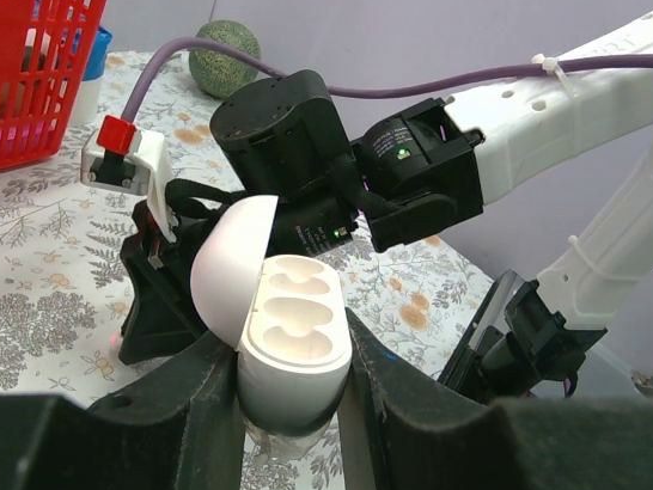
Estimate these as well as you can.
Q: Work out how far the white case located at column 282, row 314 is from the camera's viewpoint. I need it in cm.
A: 10.6 cm
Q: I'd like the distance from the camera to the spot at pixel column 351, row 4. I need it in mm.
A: 793 mm
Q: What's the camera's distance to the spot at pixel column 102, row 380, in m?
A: 0.353 m
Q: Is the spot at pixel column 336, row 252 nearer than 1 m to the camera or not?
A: yes
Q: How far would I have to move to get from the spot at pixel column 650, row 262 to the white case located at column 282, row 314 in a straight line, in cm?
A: 42.4 cm
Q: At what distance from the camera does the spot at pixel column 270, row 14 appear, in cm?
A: 87.0 cm
